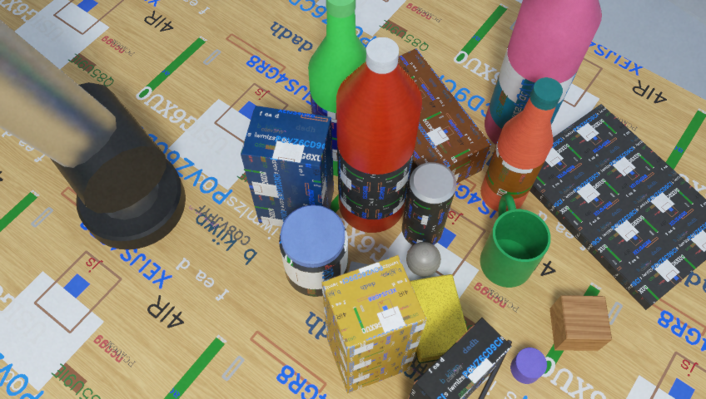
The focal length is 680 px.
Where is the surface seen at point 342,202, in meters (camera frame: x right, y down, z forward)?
(-0.013, 0.004, 0.856)

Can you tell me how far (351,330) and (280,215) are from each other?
0.27m

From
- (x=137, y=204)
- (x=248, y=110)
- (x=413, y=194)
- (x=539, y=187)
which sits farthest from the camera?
(x=248, y=110)

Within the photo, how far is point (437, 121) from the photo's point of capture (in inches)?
34.76

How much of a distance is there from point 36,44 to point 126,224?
369 millimetres

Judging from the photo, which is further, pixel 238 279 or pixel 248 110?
pixel 248 110

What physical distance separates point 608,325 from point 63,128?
0.62 meters

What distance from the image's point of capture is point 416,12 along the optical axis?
1056 millimetres

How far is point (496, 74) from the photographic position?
3.291 ft

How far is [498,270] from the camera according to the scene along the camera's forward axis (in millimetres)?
820

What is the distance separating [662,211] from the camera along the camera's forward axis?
88.2 centimetres

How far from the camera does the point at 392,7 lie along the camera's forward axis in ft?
3.48

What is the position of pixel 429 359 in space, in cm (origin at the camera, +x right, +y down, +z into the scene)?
(8.9, 18.7, 79.5)

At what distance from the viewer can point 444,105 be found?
89.4 cm

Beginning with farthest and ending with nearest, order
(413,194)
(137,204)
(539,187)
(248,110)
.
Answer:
(248,110)
(539,187)
(137,204)
(413,194)

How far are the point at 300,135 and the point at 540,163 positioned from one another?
28.1 centimetres

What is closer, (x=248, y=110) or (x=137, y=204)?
(x=137, y=204)

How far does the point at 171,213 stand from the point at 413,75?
1.196 feet

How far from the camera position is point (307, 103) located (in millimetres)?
977

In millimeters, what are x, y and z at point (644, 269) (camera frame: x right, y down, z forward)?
(361, 87, 845)

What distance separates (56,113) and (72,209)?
28.9cm

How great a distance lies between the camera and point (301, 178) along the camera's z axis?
29.86 inches
